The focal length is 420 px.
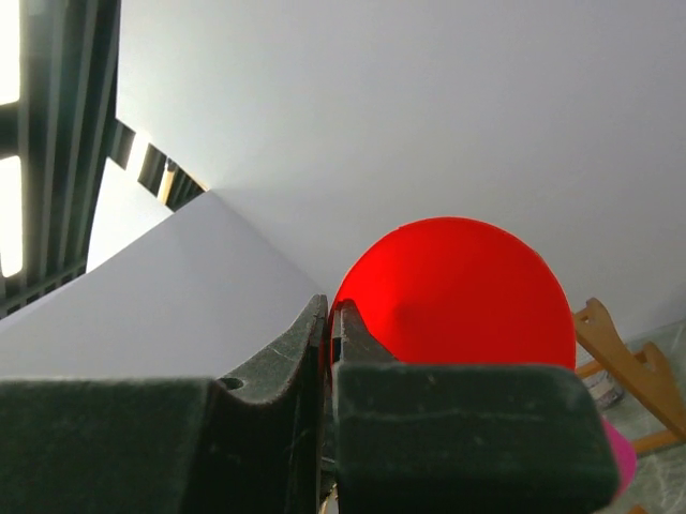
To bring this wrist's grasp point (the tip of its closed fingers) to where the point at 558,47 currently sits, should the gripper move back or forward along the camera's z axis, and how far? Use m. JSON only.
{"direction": "forward", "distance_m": 0.444}

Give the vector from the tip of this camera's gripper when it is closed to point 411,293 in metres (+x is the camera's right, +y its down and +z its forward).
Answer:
(0.026, -0.001, 0.013)

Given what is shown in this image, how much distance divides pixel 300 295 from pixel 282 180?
31.5 centimetres

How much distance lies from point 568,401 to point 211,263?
1088 millimetres

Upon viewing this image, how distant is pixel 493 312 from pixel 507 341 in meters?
0.01

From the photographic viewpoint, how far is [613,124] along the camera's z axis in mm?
614

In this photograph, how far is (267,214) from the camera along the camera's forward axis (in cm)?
111.5

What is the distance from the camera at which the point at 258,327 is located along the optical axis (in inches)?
40.96

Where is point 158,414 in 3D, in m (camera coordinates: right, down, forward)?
(-0.015, 0.012, 0.032)

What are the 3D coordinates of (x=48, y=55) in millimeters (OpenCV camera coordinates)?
(-1340, -882, 1848)

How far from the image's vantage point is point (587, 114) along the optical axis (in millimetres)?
624

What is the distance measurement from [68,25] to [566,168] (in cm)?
212.8

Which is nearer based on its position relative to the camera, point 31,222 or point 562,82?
point 562,82

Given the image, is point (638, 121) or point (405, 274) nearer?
point (405, 274)

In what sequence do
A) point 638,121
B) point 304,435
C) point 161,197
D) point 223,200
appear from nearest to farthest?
point 304,435 < point 638,121 < point 223,200 < point 161,197

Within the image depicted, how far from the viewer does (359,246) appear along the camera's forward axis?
1.02m

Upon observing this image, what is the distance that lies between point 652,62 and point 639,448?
518 millimetres

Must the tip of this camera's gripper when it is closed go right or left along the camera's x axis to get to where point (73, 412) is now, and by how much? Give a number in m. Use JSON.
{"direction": "left", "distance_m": 0.019}

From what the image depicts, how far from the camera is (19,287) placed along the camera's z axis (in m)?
3.00

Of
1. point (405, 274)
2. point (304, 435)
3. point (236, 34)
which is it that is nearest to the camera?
point (304, 435)

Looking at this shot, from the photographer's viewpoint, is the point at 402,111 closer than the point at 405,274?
No

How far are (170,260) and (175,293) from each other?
87 millimetres

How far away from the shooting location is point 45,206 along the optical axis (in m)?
2.58

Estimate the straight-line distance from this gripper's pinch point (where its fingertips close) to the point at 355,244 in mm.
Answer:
876

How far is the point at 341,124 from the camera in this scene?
0.85m

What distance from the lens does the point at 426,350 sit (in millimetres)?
160

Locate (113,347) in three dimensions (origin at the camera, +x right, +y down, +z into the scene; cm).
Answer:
(-49.2, 19.4, 86.4)
